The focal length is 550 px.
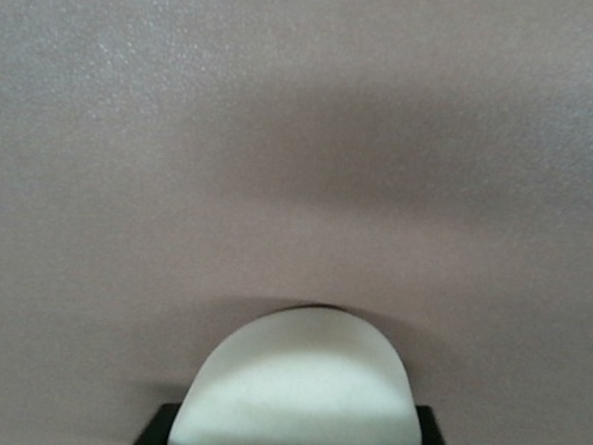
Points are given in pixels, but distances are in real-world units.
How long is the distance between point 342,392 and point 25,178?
99mm

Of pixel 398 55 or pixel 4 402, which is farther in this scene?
pixel 4 402

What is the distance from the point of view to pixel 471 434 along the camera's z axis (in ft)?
0.508

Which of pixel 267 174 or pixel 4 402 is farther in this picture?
pixel 4 402

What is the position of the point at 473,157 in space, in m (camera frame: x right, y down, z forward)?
(0.045, -0.016, 0.137)

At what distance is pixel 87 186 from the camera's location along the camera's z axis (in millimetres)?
146

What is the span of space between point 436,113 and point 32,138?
103 millimetres

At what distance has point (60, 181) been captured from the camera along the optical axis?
146 mm

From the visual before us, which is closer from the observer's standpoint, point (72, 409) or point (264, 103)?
point (264, 103)

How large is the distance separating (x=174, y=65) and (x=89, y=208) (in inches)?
1.73

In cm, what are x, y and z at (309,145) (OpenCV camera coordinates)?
(0.3, -2.0, 14.0)

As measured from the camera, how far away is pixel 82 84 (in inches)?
5.52

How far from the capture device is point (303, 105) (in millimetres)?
138

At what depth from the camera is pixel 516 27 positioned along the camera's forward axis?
13.0cm

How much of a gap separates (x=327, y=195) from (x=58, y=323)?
0.084 metres

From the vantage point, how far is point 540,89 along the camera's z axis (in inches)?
5.22

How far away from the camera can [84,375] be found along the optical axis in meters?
0.159

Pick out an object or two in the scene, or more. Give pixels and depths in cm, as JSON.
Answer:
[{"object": "bun", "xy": [295, 414], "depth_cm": 12.4}]
